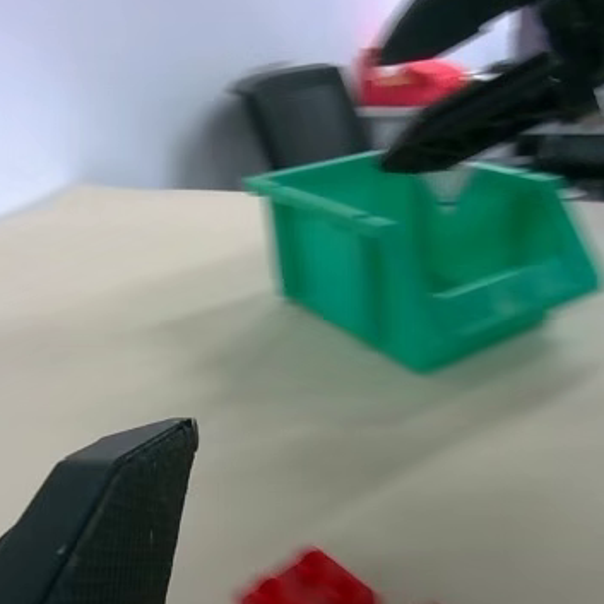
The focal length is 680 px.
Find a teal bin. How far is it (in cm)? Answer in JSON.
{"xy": [409, 300], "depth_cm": 34.7}
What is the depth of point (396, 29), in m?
0.287
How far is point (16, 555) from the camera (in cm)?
6.2
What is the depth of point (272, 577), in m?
0.214
